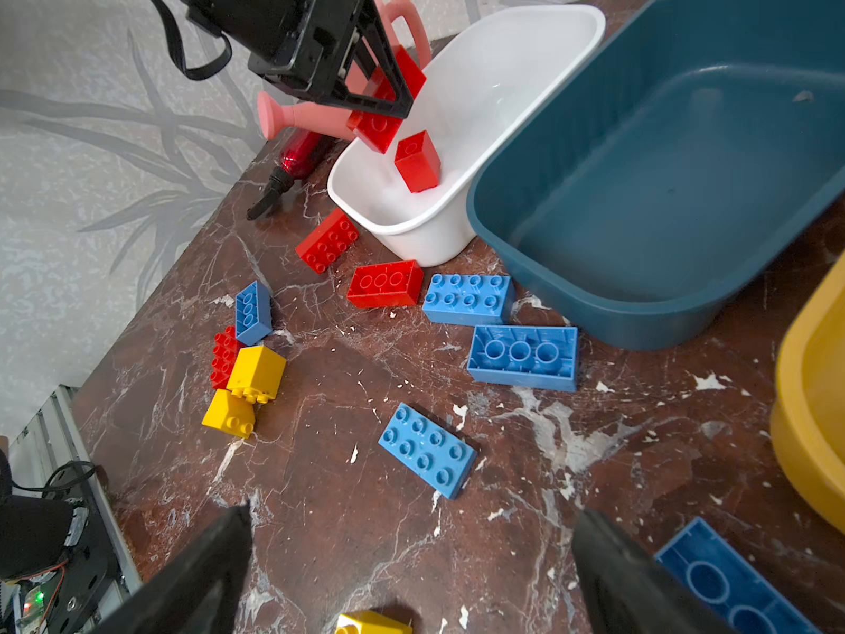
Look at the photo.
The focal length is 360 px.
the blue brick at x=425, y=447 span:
63 millimeters
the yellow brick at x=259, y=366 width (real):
43 millimeters
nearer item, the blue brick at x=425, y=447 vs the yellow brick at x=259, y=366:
the blue brick
